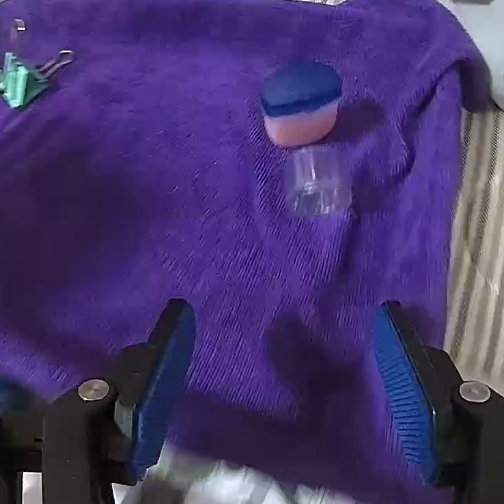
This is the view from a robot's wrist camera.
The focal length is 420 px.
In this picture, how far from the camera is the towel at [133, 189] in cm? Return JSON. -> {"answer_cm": 18.9}
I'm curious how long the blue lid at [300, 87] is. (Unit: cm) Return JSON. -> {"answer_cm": 3.5}
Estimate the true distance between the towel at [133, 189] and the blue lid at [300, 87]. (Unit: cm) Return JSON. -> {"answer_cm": 9.0}
